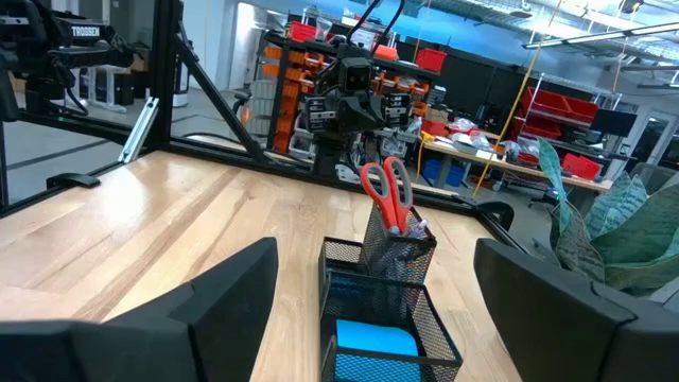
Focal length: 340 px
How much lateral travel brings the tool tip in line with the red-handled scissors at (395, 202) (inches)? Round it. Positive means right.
+2
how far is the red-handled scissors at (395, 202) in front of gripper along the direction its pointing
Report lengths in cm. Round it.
27
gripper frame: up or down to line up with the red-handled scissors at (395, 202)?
down
